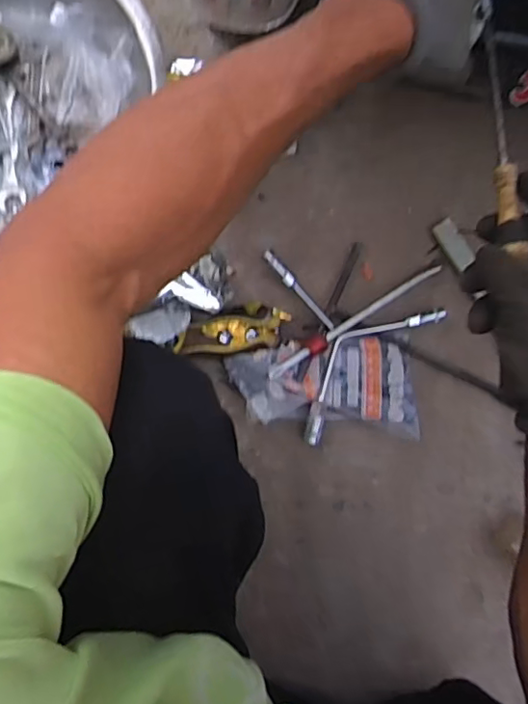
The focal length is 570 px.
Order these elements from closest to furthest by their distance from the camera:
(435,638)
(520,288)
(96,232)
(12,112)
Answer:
(96,232), (520,288), (12,112), (435,638)

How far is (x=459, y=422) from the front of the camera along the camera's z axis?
73.4cm

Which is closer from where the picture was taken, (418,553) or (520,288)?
(520,288)

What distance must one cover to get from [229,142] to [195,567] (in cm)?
30.6

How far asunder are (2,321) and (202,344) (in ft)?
1.483

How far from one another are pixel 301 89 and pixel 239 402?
0.451m

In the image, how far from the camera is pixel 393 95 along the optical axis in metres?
0.712

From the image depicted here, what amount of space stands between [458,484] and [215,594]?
42.4 cm

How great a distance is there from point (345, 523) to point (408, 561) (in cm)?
10.0

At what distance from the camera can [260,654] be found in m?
0.715

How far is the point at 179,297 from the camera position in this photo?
646mm

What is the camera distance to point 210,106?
0.292m

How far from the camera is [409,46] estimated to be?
33.5 centimetres

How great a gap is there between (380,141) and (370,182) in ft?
0.173

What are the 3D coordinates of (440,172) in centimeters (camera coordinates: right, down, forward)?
(22.3, -22.6, 71.3)

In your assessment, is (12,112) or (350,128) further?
(350,128)

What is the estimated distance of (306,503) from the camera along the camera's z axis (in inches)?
28.26

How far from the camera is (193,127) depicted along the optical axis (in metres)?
0.282

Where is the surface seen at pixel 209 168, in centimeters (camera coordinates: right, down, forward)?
(-2.8, -9.4, 28.9)

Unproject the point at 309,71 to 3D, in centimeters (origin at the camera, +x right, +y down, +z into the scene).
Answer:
(2.5, -15.1, 30.7)

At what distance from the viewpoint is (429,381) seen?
744mm

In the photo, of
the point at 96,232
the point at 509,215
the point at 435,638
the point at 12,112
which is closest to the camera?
the point at 96,232
